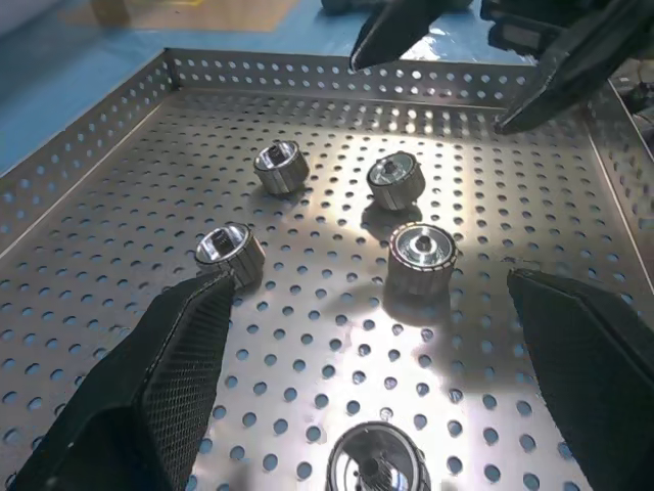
Prompt: Next: pixel <557, 160> or pixel <273, 341>, which is closer to the camera? Tell me briefly.
Response: Pixel <273, 341>, by the look of it.

Prompt: Next: pixel <228, 109> or pixel <171, 444>, which is closer to the camera? Tell me briefly.
Response: Pixel <171, 444>, by the look of it.

Prompt: Next: pixel <538, 81> or pixel <611, 116>, which is closer to the camera? Tell me briefly.
Response: Pixel <538, 81>, by the look of it.

Prompt: In three-dimensional space, how far apart are pixel <538, 81> and pixel <228, 109>? Answer in a sentence.
Response: That's roughly 304mm.

Prompt: Along the viewing direction, how far away is pixel <270, 332>? Tell me briefly.
Response: Maybe 209mm.

Prompt: How far is pixel <557, 160> to pixel <270, 332>? Tell me briefly.
Response: 247mm

